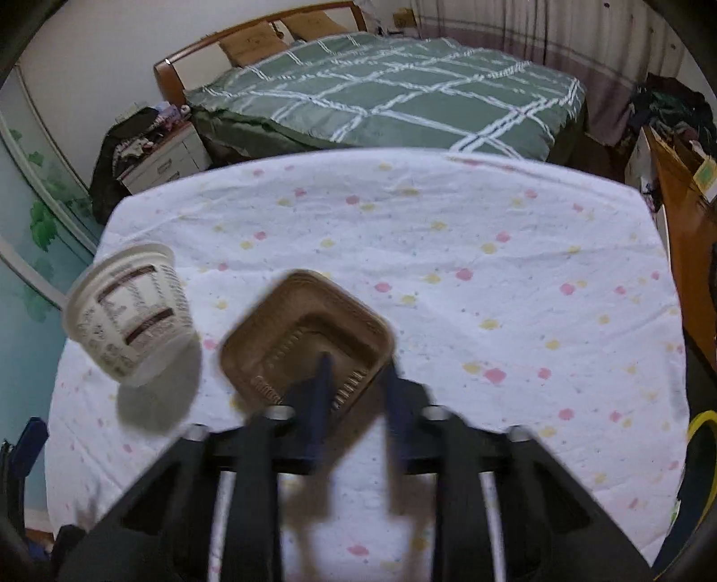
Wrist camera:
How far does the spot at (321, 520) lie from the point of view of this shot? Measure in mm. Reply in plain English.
The distance from the camera to the spot at (321, 520) is 100 mm.
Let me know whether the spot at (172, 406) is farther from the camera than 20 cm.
nope
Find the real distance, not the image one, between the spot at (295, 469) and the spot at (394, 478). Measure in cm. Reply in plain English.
A string stretched from the spot at (295, 469) to the spot at (394, 478) would measure 6.5 cm.
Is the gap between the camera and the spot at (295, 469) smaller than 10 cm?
yep
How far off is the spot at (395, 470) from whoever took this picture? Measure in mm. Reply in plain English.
The range from the camera to the spot at (395, 470) is 110 mm.
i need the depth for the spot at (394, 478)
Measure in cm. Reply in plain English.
The z-distance from the camera to the spot at (394, 478) is 10.8 cm.
